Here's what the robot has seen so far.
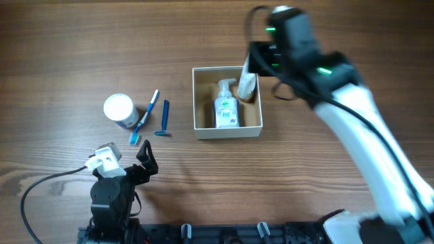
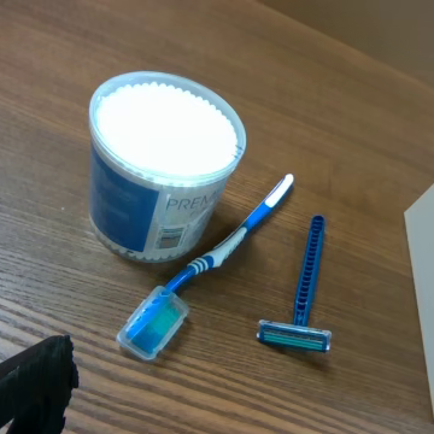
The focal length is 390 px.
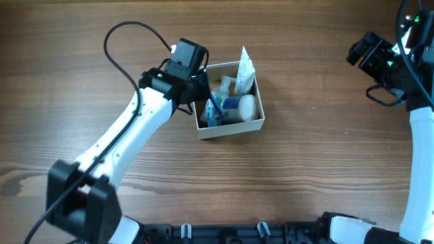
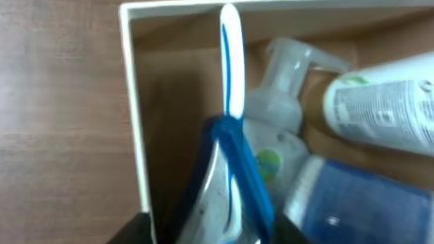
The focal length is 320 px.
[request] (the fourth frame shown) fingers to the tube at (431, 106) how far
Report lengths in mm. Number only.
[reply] 119
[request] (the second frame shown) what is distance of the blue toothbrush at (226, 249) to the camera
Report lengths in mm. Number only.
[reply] 257
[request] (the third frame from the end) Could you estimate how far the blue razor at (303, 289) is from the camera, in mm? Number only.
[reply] 264
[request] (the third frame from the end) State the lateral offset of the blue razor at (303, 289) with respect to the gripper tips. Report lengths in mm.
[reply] 26 right
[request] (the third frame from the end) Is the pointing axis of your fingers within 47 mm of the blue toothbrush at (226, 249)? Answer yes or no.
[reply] no
